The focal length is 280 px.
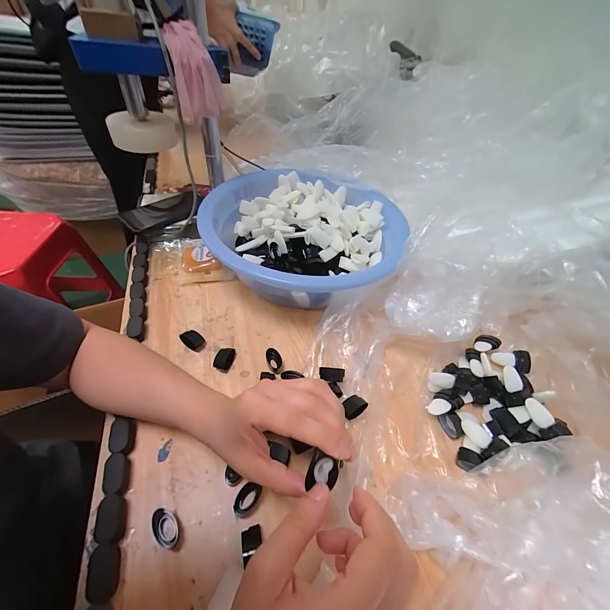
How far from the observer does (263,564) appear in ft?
0.500

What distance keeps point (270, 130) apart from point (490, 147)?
0.559 meters

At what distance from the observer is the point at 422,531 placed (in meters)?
0.254

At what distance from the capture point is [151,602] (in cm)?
23.7

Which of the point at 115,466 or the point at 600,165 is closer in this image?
the point at 115,466

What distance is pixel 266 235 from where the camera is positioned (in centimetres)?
53.8

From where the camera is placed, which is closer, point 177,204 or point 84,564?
point 84,564

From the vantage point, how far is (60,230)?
0.933m

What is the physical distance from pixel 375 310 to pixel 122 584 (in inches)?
16.18

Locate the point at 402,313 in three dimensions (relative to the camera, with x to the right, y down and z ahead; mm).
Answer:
(140, 13, 406)

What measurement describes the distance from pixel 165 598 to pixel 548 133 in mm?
904

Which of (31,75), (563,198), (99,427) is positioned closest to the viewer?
(99,427)

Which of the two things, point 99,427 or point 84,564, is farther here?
point 99,427

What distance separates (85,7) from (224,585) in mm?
647

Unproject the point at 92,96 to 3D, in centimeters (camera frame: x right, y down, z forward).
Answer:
(-57.4, -56.4, 76.0)

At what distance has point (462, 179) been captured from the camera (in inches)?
19.71

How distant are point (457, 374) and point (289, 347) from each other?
23.5cm

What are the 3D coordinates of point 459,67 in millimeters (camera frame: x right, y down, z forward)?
(398, -613, 724)

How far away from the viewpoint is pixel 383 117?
0.761 meters

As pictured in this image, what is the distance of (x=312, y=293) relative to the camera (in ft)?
1.358

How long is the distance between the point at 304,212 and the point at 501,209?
370 mm

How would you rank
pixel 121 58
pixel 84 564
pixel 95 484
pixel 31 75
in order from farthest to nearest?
pixel 31 75 → pixel 121 58 → pixel 95 484 → pixel 84 564

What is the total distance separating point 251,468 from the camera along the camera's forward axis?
0.211 meters
